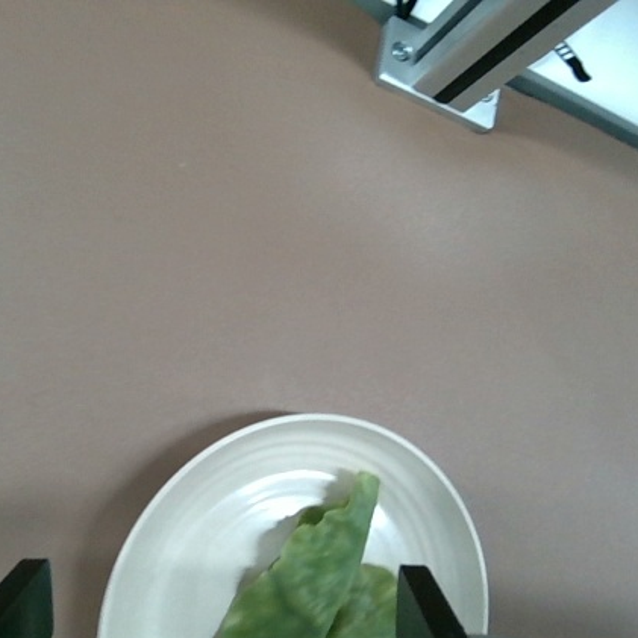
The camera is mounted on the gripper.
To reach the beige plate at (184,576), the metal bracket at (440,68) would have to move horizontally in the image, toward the left.
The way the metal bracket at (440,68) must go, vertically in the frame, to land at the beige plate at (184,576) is down.
